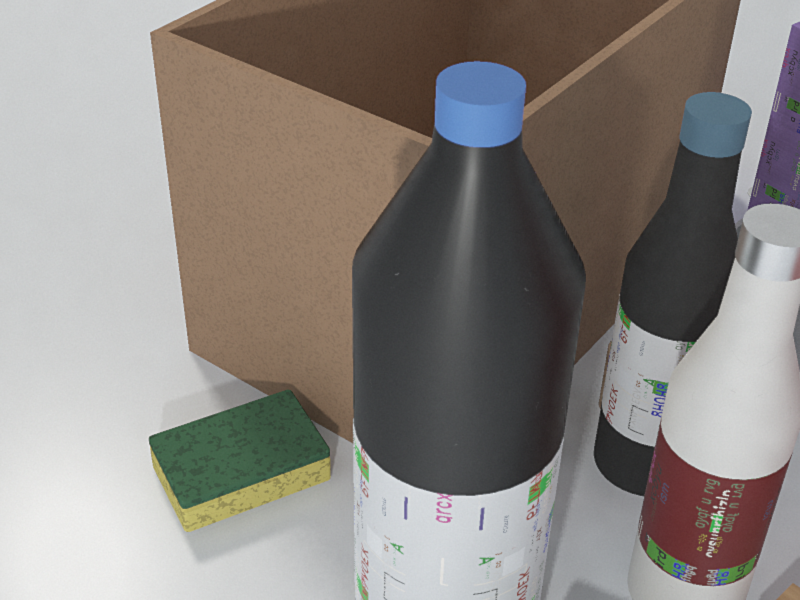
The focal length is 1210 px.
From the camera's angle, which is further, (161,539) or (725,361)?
(161,539)

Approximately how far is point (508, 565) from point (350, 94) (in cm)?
38.2

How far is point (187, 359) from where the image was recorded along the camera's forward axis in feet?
2.49

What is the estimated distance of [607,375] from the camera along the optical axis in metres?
0.66

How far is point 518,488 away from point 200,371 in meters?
0.33

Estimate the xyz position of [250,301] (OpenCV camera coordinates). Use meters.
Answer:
(-0.086, 0.001, 0.696)

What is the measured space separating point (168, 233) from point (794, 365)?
1.598 ft

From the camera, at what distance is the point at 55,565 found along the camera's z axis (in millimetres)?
633

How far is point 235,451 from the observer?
0.66 m

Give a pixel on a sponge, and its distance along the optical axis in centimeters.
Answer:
(239, 459), 65.9 centimeters

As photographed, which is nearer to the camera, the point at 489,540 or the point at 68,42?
the point at 489,540

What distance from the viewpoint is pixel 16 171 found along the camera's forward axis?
0.92 metres

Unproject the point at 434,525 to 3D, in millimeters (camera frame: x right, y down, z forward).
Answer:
(14, 90, 482)

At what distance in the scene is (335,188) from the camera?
1.968ft

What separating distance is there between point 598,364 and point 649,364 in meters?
0.14

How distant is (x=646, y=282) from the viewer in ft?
1.96

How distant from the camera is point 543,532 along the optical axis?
1.690 ft

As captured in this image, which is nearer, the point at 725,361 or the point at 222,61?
the point at 725,361
